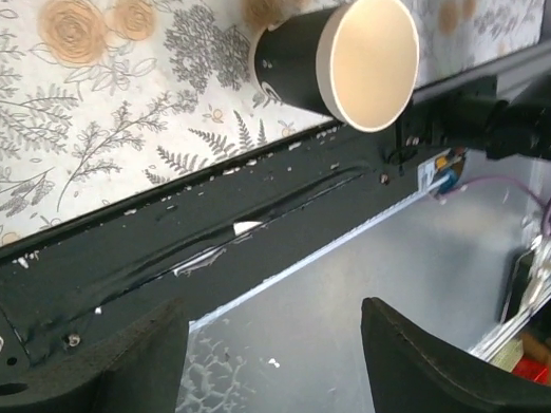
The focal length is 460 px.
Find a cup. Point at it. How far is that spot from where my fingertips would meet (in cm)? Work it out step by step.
Where the fingertips would meet: pixel (276, 298), depth ≈ 14.9 cm
Cup: pixel (309, 77), depth ≈ 30.0 cm
Ahead = object depth - fingertip depth = 30.0 - 14.9 = 15.1 cm
Right of the fingertips ≈ 2.0 cm
Down from the fingertips ≈ -12.7 cm
Straight-line distance = sqrt(ahead^2 + right^2 + down^2) = sqrt(15.1^2 + 2.0^2 + (-12.7)^2) = 19.8 cm
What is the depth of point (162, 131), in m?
0.337
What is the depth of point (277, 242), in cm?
44.1
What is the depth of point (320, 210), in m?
0.467
